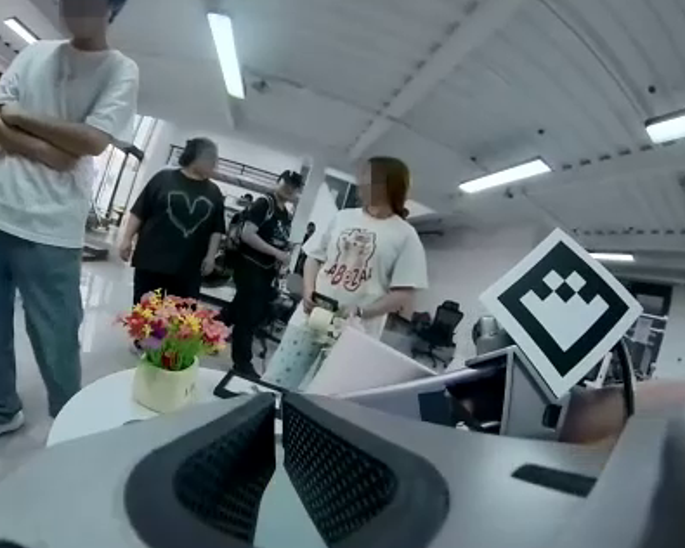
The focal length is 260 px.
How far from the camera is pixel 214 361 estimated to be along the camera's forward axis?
190.0 centimetres

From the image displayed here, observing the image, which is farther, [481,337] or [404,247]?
[404,247]

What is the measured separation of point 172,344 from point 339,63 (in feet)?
9.22

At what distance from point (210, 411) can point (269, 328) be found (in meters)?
2.80

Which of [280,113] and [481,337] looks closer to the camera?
[481,337]

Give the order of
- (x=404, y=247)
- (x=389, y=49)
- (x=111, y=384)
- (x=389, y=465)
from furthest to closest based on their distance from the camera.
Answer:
(x=389, y=49) > (x=404, y=247) > (x=111, y=384) > (x=389, y=465)

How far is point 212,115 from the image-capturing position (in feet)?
11.25

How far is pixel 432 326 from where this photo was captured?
16.048ft

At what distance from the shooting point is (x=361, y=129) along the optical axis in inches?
129.45

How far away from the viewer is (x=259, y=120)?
3547 millimetres

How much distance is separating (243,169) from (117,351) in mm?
3379

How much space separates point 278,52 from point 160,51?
1.49 meters

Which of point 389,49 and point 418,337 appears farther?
point 418,337

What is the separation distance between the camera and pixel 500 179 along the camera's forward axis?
2706mm

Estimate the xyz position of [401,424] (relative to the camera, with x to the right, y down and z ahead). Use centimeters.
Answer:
(2.2, 5.1, 8.5)

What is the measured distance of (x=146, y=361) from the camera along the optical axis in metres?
0.34

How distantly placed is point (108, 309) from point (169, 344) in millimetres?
2291

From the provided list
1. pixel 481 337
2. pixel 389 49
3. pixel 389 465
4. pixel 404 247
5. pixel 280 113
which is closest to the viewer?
pixel 389 465

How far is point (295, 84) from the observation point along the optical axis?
249.9 centimetres

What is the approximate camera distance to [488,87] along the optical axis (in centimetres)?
197.5

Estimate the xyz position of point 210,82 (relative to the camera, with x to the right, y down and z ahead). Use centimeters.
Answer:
(-155.0, -248.3, 258.2)

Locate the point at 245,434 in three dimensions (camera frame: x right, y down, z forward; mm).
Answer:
(-31, 56, 78)

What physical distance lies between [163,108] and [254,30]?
2704mm
